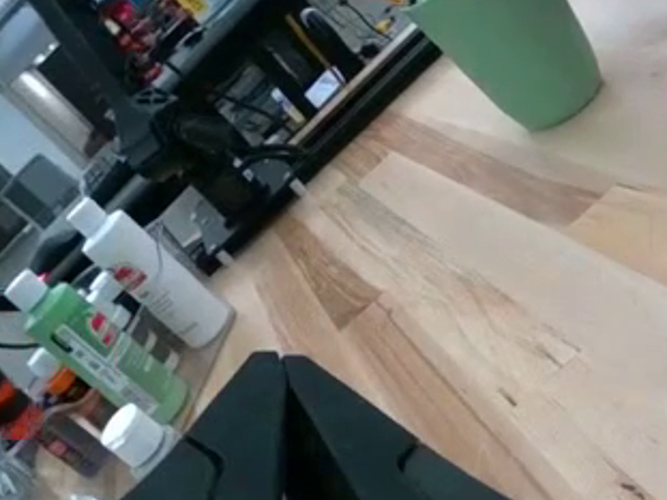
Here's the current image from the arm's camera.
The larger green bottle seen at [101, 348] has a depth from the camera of 53 centimeters.
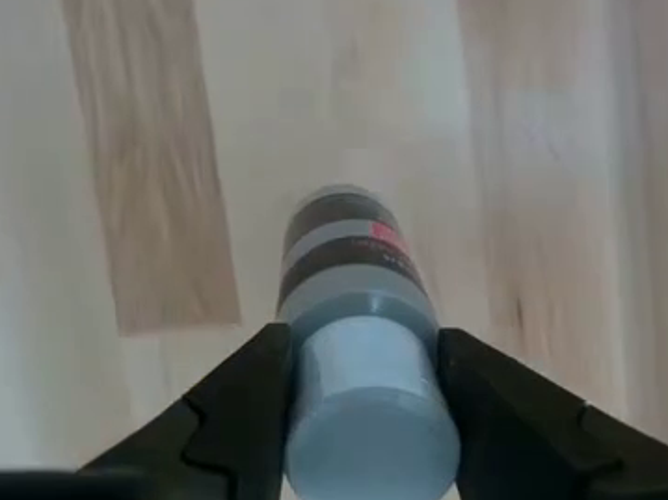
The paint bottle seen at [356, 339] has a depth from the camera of 10 centimeters.
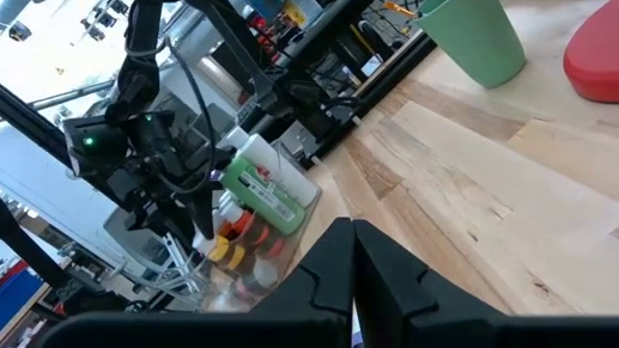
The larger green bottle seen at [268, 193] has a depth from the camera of 59 centimeters.
